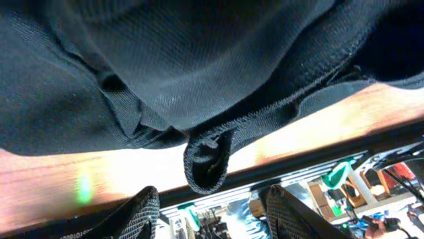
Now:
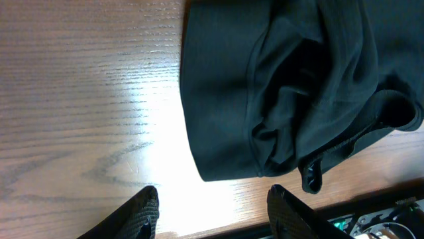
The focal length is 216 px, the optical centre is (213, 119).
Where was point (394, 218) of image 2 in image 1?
[415, 153]
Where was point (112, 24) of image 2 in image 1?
out of view
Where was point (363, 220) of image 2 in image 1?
[377, 158]
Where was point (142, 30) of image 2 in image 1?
out of view
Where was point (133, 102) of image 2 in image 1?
out of view
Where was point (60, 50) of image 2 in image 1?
out of view
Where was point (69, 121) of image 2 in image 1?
out of view
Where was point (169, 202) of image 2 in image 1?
[122, 163]
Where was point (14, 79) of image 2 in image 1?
out of view
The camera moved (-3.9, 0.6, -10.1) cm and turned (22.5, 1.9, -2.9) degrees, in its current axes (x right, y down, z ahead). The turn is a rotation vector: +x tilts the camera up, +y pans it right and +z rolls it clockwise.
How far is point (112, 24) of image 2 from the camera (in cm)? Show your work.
In image 1: out of view, so can't triangulate
Estimated depth ≈ 15.3 cm
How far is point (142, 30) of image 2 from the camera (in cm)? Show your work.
In image 1: out of view, so can't triangulate
Estimated depth ≈ 16.0 cm
